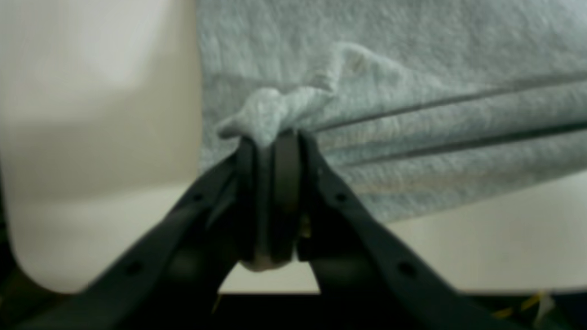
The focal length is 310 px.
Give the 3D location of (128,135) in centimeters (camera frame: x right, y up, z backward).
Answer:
(-14.1, 2.5, -25.3)

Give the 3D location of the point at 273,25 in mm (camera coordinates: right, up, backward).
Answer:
(-14, 94, -205)

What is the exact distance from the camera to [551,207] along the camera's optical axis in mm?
225

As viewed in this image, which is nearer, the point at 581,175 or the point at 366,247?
the point at 366,247

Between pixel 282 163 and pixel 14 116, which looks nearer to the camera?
pixel 282 163

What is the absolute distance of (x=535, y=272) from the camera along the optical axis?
0.760ft

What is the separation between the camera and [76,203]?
0.860ft

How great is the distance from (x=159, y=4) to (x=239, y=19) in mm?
80

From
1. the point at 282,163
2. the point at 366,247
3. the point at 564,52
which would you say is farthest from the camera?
the point at 564,52

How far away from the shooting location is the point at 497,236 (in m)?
0.233

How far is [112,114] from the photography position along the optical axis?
0.251m

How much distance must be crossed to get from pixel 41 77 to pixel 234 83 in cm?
18.0

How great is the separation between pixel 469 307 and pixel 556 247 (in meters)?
0.233

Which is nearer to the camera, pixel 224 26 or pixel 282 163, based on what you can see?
pixel 282 163

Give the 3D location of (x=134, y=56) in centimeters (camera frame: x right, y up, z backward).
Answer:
(-13.0, 8.8, -24.2)

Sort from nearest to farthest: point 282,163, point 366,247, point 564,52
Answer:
point 366,247 → point 282,163 → point 564,52

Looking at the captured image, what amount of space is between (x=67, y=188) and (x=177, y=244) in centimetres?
26.3

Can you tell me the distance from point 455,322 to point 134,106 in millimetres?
264

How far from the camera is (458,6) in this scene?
0.197 meters

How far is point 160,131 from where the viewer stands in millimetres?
251

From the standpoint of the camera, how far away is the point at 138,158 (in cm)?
25.5

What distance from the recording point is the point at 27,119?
25.3 cm

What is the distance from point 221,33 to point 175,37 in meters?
0.057
